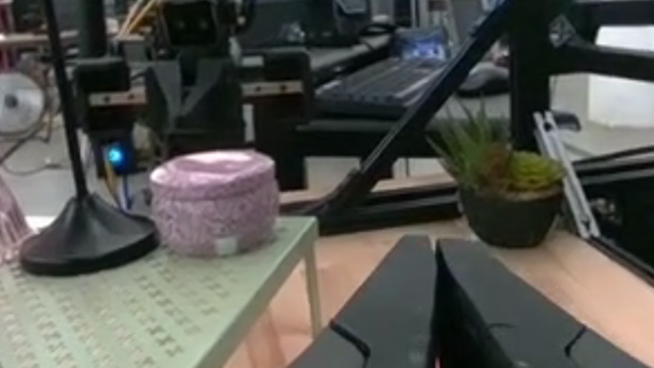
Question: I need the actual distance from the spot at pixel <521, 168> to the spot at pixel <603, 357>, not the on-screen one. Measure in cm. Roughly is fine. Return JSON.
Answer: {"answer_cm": 66}

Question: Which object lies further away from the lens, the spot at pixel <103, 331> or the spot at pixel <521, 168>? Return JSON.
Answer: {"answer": "spot at pixel <521, 168>"}

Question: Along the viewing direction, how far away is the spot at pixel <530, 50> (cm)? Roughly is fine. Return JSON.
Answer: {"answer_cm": 75}

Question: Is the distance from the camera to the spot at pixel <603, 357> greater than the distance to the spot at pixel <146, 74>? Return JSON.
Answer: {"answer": false}

